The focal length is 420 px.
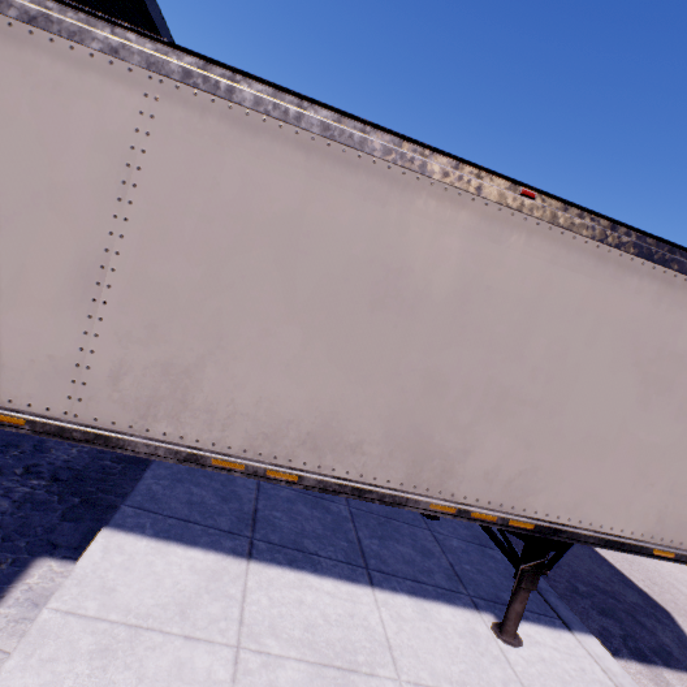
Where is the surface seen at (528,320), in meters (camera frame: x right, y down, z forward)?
(1.58, -0.20, 3.47)

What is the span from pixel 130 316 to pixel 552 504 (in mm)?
3873

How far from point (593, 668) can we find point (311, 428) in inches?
154

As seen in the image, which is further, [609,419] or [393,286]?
[609,419]

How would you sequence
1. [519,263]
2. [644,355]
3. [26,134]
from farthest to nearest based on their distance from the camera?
[644,355] → [519,263] → [26,134]

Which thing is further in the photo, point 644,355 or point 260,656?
point 644,355

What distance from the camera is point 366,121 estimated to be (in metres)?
3.06

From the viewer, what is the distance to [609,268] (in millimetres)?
3515

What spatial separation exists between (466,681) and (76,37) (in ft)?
18.0

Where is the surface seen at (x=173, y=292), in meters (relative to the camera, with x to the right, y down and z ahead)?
(-1.22, -0.38, 3.04)

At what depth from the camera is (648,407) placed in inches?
148

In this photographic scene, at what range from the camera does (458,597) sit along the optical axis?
4.51 meters

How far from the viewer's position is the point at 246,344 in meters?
3.17

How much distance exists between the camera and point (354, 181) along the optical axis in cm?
311

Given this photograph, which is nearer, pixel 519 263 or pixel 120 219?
pixel 120 219

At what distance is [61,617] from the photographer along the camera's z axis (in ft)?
8.79

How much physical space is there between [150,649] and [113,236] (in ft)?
8.87

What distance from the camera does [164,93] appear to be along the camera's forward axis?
112 inches

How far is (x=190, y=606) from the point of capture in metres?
3.11

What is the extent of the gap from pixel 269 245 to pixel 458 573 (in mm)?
4427

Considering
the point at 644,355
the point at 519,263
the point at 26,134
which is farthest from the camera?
the point at 644,355

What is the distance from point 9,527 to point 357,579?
10.7 feet

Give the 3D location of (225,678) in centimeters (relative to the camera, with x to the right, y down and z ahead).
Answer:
(-73, 210, 268)
